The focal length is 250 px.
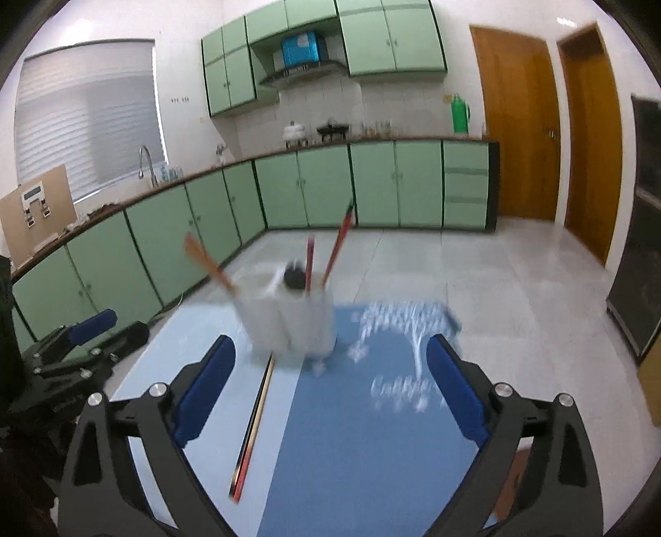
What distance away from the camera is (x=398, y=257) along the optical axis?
1665 mm

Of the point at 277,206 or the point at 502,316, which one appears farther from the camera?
the point at 277,206

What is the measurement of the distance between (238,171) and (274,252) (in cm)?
79.0

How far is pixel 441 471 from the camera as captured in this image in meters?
0.184

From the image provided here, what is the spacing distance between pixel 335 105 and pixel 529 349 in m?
2.506

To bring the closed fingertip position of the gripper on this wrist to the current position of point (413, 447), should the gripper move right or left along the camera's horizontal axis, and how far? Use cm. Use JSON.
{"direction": "right", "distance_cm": 9.0}

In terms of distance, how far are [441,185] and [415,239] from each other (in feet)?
1.560

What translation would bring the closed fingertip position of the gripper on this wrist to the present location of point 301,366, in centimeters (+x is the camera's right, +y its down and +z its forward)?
(-4.6, 10.6, 22.5)

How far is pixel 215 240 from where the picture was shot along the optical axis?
1.788 metres

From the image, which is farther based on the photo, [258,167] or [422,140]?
[258,167]

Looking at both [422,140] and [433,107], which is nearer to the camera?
[422,140]

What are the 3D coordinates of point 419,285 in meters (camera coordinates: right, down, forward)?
(0.491, 0.086, 1.363)

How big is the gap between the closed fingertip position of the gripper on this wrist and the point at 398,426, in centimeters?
20.5

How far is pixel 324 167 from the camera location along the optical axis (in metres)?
1.977

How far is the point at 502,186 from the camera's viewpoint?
6.490 ft

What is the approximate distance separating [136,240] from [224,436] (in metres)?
1.419

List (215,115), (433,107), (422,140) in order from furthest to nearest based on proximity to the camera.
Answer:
(215,115), (433,107), (422,140)

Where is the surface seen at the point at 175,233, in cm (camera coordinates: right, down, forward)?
(-102.8, -23.9, 142.5)

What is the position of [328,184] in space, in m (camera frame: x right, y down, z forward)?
(-0.027, -0.722, 2.049)

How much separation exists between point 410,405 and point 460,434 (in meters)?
0.077

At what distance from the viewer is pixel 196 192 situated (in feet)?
5.106

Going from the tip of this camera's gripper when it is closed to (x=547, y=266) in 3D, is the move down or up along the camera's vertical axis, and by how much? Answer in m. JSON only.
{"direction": "up", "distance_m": 0.062}

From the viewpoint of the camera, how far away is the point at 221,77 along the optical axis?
1.833m

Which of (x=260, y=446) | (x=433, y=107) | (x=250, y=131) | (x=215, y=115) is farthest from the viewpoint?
(x=250, y=131)

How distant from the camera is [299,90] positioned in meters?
2.137

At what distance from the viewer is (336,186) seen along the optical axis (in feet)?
6.678

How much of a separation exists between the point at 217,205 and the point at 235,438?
6.081ft
